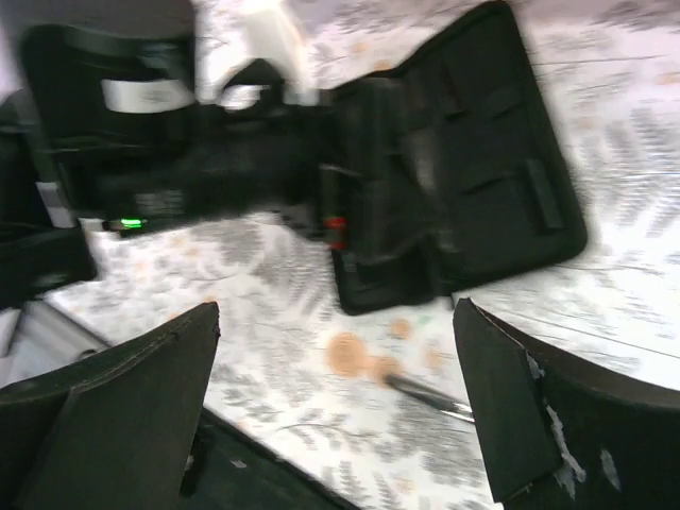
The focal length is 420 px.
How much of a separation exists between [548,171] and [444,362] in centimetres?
16.7

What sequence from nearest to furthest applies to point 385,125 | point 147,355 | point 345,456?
point 147,355
point 385,125
point 345,456

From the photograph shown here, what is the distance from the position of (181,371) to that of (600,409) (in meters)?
0.097

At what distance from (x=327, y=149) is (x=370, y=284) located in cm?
16.1

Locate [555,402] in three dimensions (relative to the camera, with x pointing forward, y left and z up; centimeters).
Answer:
(7.9, -4.1, -2.7)

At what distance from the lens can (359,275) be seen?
14.67 inches

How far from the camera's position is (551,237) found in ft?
0.944

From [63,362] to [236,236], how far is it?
0.325m

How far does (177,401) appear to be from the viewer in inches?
4.36

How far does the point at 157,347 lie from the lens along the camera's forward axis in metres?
0.099

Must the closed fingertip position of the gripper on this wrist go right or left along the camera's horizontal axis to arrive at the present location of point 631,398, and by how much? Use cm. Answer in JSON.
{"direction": "right", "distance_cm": 4.8}

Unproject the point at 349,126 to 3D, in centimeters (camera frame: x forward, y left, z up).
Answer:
(22.3, -0.5, 7.1)

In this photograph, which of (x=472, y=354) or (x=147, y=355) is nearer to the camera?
(x=147, y=355)

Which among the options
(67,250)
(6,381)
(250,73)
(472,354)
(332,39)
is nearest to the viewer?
(472,354)

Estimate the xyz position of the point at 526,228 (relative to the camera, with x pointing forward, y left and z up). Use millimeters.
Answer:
(301, -135, 22)

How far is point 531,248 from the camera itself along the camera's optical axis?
0.296 m

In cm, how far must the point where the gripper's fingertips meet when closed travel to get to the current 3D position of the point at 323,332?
24.7

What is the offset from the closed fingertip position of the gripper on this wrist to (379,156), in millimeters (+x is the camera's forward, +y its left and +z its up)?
(67, -22, 72)

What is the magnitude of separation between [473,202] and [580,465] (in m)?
0.284

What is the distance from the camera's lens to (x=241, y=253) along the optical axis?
0.447m

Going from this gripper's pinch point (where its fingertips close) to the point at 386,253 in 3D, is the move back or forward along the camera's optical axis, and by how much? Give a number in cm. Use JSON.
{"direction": "forward", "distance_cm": 9.8}

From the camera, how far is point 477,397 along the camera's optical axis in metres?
0.124

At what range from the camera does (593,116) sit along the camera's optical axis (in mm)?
316

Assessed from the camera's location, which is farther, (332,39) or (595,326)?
(332,39)

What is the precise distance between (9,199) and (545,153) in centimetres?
32.3

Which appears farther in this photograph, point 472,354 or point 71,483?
point 472,354

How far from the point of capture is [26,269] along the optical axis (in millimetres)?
174
